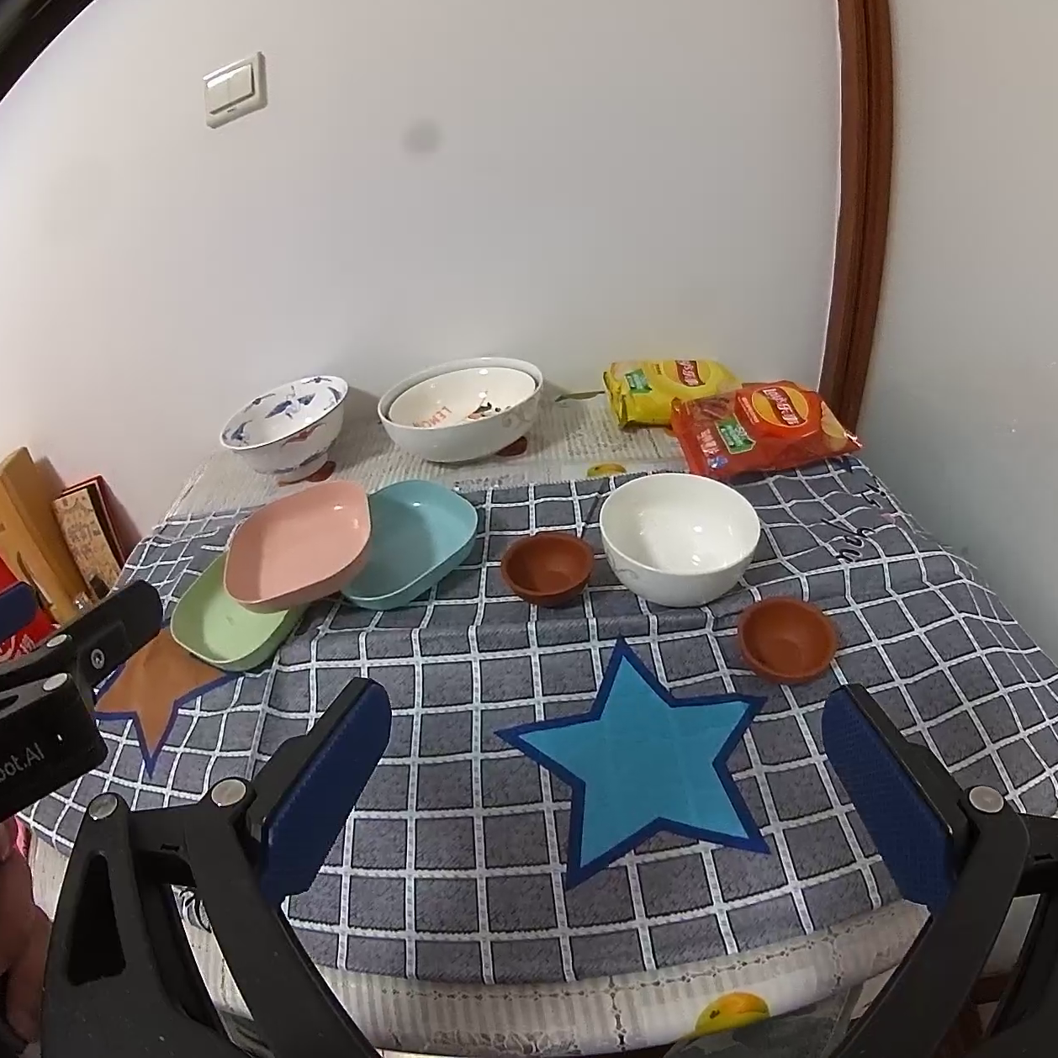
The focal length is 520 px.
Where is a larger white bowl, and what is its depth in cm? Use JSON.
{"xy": [681, 536], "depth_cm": 42.8}
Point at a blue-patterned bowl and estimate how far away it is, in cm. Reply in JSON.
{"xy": [303, 433], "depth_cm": 50.2}
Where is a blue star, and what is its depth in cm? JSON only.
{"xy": [644, 759], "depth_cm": 30.1}
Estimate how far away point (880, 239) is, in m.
0.547
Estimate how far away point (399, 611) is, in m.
0.397
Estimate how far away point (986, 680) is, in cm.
30.9
